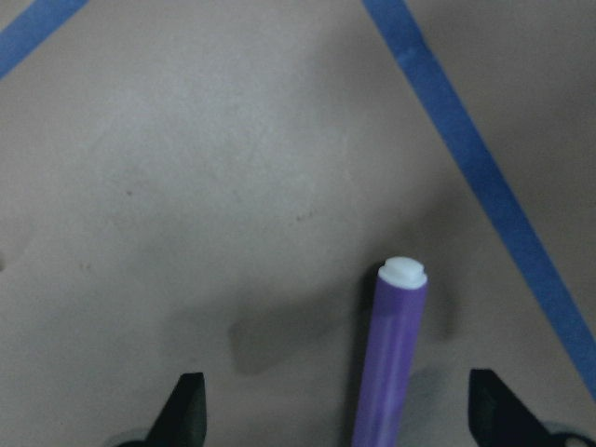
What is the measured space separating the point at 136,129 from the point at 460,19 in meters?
0.105

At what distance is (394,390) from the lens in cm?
15.2

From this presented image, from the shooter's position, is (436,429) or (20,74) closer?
(20,74)

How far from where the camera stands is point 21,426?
0.176 metres

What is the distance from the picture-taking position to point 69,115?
0.141 meters

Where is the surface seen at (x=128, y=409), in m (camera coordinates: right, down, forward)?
(-0.068, 0.073, 0.170)

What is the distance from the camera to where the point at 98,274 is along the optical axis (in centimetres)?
15.5

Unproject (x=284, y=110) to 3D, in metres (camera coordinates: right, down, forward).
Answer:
(-0.005, -0.036, 0.136)

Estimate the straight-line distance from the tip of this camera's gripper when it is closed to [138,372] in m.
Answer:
0.075

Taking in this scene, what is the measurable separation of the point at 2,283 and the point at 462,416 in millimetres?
178

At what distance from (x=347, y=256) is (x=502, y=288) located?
2.11 inches

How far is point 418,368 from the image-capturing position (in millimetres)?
157

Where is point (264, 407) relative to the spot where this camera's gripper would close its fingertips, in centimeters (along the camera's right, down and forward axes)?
(-2.6, 1.3, 0.6)

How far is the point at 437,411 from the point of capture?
0.162 meters

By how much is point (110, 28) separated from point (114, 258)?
0.076 meters

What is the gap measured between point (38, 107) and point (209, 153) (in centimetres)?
5.8

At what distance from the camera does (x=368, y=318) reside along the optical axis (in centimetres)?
15.4

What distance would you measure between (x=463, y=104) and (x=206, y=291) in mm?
105

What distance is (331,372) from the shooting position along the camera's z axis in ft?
0.525

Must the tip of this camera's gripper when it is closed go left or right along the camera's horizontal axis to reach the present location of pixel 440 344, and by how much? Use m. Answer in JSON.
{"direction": "right", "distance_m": 0.038}

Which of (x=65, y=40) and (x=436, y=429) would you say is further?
(x=436, y=429)

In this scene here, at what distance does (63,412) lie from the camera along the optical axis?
0.173 metres

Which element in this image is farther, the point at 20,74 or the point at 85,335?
the point at 85,335

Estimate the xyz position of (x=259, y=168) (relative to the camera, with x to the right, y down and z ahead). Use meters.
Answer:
(-0.013, -0.019, 0.141)

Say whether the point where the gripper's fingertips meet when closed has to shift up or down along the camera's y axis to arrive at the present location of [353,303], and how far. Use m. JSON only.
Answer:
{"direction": "up", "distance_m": 0.030}
